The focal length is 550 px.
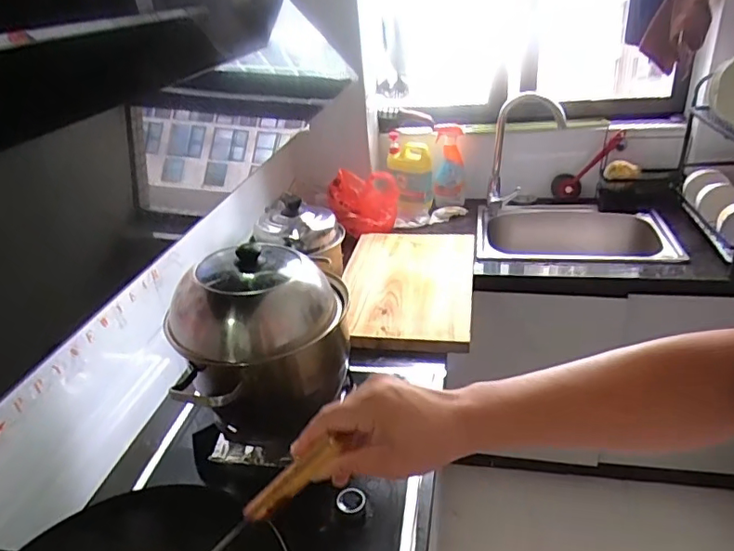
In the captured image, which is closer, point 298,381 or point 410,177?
point 298,381

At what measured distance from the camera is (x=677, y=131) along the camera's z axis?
1.630 meters

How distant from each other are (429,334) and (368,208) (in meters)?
0.590

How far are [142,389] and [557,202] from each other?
1384 mm

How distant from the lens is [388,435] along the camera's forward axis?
420 mm

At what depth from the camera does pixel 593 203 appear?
5.800 ft

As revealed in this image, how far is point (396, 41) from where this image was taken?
1.385 meters

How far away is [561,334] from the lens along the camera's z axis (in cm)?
151.5

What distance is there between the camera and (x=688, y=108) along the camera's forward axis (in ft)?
5.269

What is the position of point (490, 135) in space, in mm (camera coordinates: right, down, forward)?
(395, -451, 1755)

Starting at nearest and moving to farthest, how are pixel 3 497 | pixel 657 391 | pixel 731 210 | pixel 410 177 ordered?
pixel 657 391
pixel 3 497
pixel 731 210
pixel 410 177

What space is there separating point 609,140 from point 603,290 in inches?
23.45

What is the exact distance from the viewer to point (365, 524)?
0.789 meters

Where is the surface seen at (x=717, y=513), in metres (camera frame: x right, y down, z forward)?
(1.049, 0.711, 1.635)

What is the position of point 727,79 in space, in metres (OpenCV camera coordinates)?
(0.972, -0.529, 1.477)

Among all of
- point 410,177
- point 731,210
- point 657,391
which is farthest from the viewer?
point 410,177

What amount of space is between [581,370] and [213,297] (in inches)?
20.42

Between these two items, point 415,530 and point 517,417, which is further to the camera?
point 415,530

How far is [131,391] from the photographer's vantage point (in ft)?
3.260

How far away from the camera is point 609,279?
55.43 inches

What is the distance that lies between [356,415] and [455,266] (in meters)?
1.046

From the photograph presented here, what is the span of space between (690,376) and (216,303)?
57.9 centimetres

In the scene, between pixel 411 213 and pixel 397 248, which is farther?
pixel 411 213
